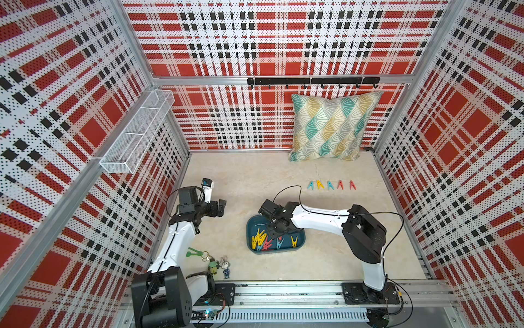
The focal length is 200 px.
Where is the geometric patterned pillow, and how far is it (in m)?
(333, 128), 0.956 m
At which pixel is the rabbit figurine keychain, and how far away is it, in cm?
(225, 264), 79.8 cm
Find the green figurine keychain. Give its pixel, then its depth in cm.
(214, 265), 80.7 cm
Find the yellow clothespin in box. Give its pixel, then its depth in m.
(258, 239), 0.866 m
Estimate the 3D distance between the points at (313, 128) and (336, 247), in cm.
55.2
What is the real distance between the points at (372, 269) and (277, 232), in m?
0.350
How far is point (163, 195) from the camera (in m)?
1.031
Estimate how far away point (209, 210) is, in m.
0.776
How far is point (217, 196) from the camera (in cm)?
103.5
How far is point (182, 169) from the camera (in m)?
1.216
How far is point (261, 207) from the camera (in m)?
0.722
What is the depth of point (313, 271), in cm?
80.8
